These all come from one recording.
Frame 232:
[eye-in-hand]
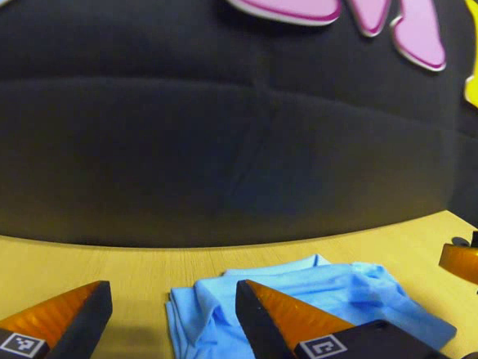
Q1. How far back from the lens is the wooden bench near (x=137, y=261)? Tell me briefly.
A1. Roughly 0.305 meters from the viewpoint.

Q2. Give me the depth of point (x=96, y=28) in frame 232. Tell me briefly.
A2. Looks like 0.145 meters.

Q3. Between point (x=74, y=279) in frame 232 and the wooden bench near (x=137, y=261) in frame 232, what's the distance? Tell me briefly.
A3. 0.087 meters

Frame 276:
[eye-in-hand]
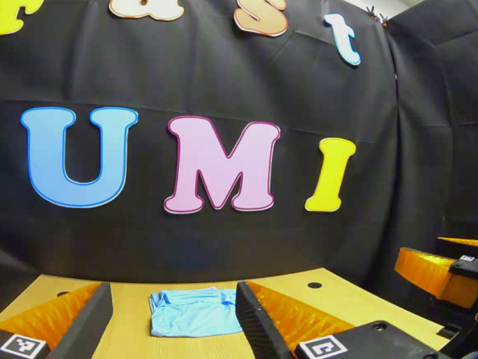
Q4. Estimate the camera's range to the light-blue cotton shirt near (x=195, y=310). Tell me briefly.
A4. The depth is 0.662 meters.

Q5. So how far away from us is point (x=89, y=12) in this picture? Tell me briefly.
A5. Roughly 0.562 meters from the viewpoint.

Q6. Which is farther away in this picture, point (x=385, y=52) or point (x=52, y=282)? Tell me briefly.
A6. It's point (x=385, y=52).

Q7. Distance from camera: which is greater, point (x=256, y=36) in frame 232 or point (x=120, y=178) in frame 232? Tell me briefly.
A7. Point (x=120, y=178) in frame 232 is deeper.

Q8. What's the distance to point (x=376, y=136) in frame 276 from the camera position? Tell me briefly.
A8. About 0.987 meters.

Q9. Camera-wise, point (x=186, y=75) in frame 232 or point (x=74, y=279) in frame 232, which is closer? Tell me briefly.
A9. Looks like point (x=186, y=75) in frame 232.

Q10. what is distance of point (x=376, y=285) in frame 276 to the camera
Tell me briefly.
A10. 0.993 meters, roughly.

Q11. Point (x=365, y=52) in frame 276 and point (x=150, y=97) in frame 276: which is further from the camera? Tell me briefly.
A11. Point (x=365, y=52) in frame 276 is further.

